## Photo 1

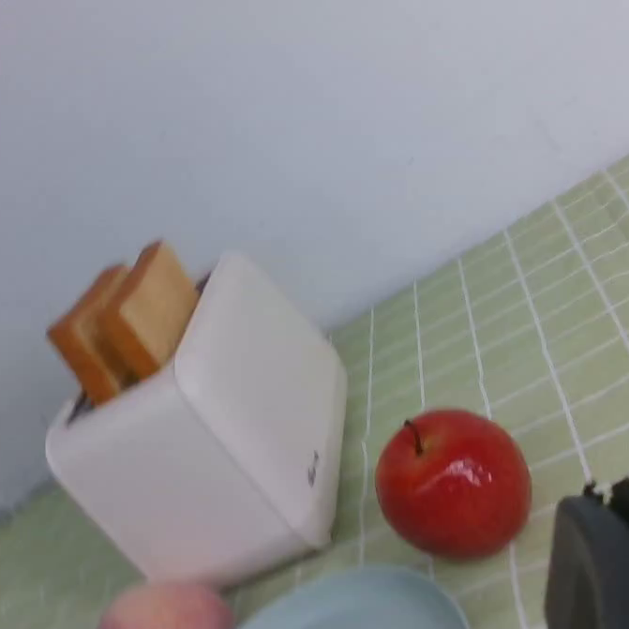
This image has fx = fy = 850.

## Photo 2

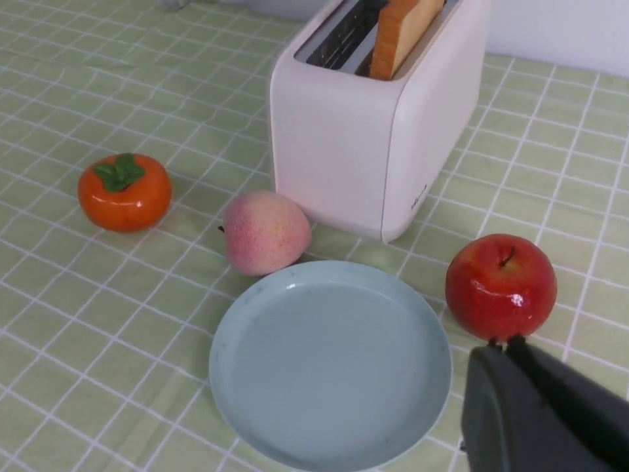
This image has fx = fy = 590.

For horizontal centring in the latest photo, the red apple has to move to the left.
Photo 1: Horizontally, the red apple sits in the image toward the right.
